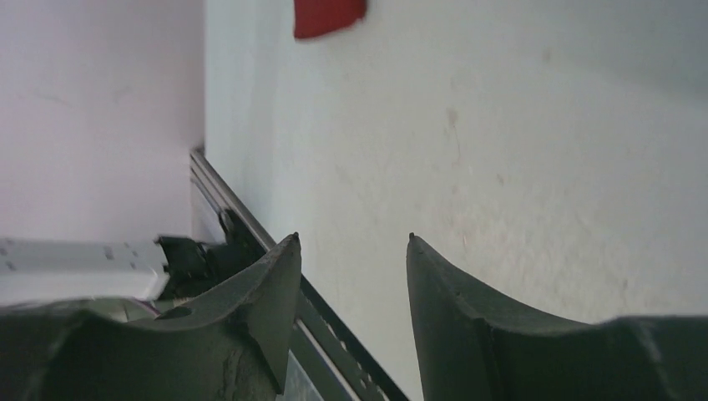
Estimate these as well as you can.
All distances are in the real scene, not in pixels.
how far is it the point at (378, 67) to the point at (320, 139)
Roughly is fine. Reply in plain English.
As the crow flies, the point at (378, 67) to the point at (320, 139) is 4in.
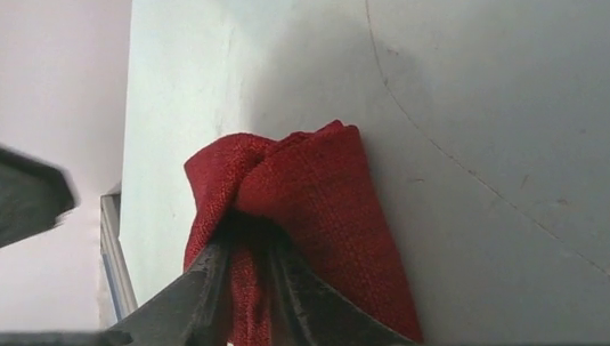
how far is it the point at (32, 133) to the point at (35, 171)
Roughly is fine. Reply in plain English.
As the crow flies, the point at (32, 133) to the point at (35, 171) is 14in.
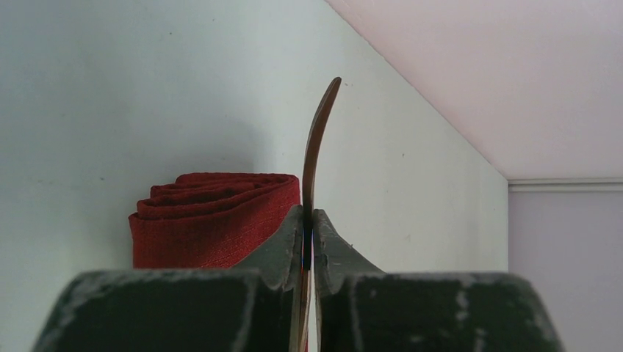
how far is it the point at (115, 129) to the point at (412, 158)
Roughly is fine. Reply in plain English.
As the crow flies, the point at (115, 129) to the point at (412, 158) is 12in.
